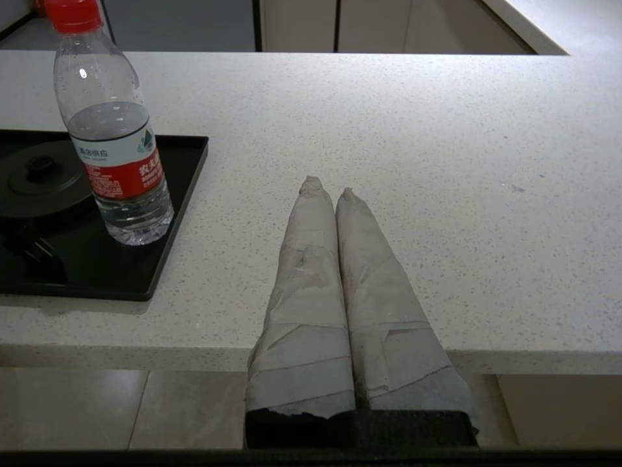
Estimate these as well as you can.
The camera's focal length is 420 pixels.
Q: How far is the surface at column 110, row 78 away from the bottle at column 118, row 149, in m? Just the number.
A: 0.053
Q: Which is nearest the camera out of the surface at column 560, row 325 and the surface at column 81, row 388?
A: surface at column 560, row 325
Q: Which one is deeper in the image, the surface at column 160, row 416 or the surface at column 110, row 78?
A: surface at column 160, row 416
Q: What's the depth to the bottle at column 118, row 149, in m? Just the number.
A: 0.326
Q: If I'm looking through this camera, how far away is the surface at column 378, row 31, in m? Just the number.
A: 1.906
Q: Is distance camera to the surface at column 49, row 305 smaller than 0.2 meters?
A: No.
Q: Length of the straight line joining the surface at column 49, row 305 and the surface at column 560, row 325, in m? Just the number.
A: 0.430
